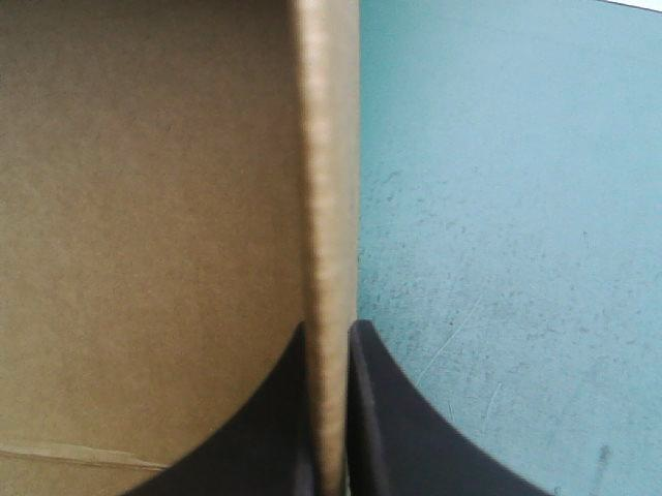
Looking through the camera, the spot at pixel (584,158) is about 39.3 cm away.
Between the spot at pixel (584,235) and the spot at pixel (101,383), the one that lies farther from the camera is the spot at pixel (584,235).
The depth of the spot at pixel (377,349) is 10.4 cm.
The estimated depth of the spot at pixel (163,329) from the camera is 20.9 cm.
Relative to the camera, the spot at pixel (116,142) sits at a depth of 19.2 cm.
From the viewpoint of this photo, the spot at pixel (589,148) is 39.6 cm away.
